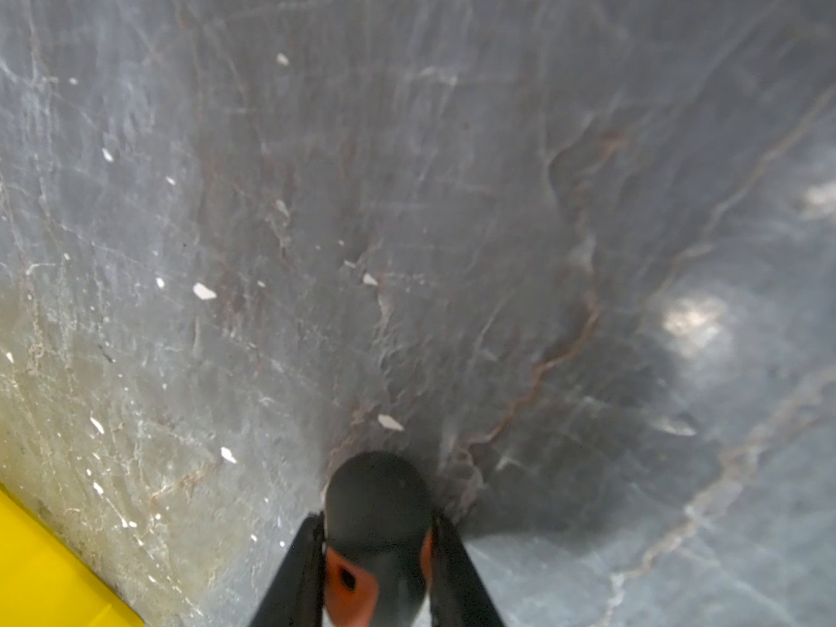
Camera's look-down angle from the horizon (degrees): 63
